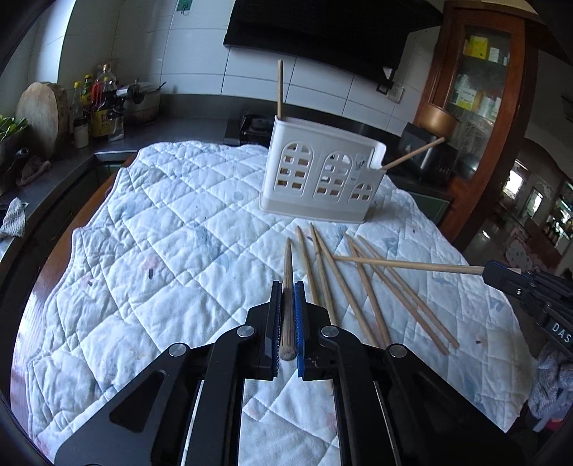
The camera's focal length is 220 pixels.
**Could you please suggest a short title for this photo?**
Kitchen Counter with Sticks and Basket

**Depth-wise, the point at (321, 152) or the point at (220, 391): which comes first?**
point at (220, 391)

**How much farther from the viewer is the point at (198, 105) than the point at (130, 158) in cm? Just the number.**
44.5

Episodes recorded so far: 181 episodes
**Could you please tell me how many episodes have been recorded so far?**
So far, 181 episodes have been recorded.

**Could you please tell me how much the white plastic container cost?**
I'm afraid the photo can't tell me what the container cost.

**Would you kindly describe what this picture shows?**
A black gripper reaches over a white quilted cloth in a kitchen, where several thin wooden utensils lie near a white plastic holder, with another robotic gripper at the right.

**Which lies at a shorter distance from the camera: the white quilted cloth seen at (161, 251) or the white utensil holder seen at (322, 179)?**
white quilted cloth

